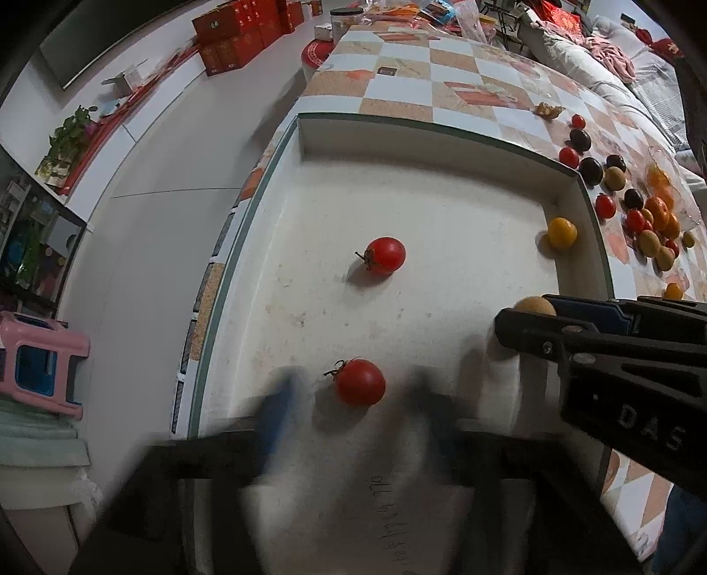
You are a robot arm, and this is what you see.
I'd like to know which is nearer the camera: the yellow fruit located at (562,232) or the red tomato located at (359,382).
red tomato
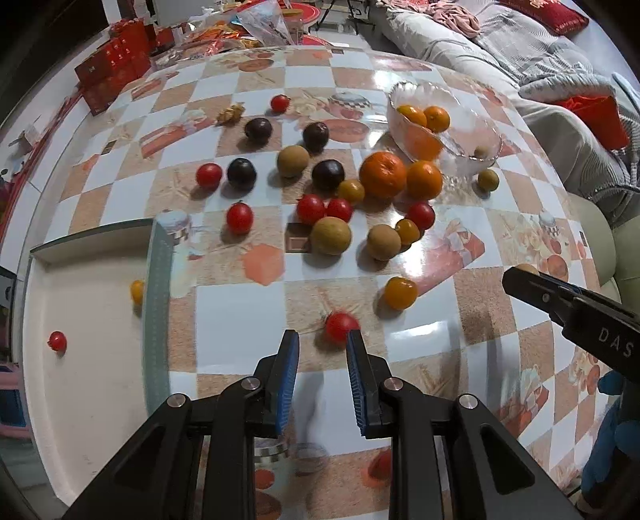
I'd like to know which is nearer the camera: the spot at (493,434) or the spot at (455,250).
spot at (493,434)
